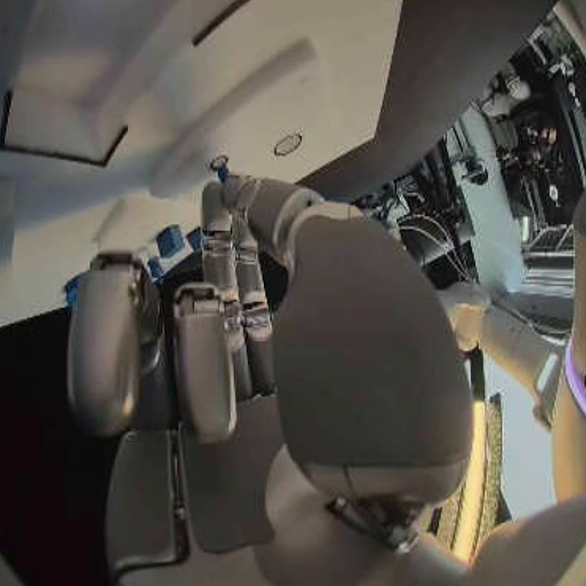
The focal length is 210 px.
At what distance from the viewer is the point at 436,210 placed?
1.688 ft

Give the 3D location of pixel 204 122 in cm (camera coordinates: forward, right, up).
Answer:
(8.3, -4.3, 6.5)

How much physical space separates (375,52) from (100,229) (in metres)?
0.199

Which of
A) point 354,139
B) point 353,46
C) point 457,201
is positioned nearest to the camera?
point 353,46

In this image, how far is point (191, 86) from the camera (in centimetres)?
6.2

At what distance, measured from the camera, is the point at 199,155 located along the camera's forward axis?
10.1 centimetres

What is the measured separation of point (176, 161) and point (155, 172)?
0.046ft

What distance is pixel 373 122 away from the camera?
0.550ft

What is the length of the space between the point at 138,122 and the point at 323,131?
0.131 meters

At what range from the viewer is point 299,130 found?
5.04 inches

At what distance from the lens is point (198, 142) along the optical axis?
0.300 ft

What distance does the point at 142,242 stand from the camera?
159mm

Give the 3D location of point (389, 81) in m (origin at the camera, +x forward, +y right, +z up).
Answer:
(0.115, 0.072, 0.122)

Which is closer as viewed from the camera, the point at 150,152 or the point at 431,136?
the point at 150,152

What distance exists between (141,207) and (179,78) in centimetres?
8.8

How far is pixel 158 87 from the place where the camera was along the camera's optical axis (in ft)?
0.177

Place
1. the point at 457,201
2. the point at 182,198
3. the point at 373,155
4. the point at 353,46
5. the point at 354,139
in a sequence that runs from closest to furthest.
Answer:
the point at 353,46, the point at 182,198, the point at 354,139, the point at 373,155, the point at 457,201

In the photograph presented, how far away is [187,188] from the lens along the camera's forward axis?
0.409ft

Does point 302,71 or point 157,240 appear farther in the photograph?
point 157,240

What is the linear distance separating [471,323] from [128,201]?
0.589 meters

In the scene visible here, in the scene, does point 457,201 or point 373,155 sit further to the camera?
point 457,201

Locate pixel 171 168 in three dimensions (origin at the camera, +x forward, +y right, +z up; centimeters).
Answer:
(9.9, -6.9, 5.6)

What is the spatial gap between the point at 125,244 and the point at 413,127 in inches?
13.51
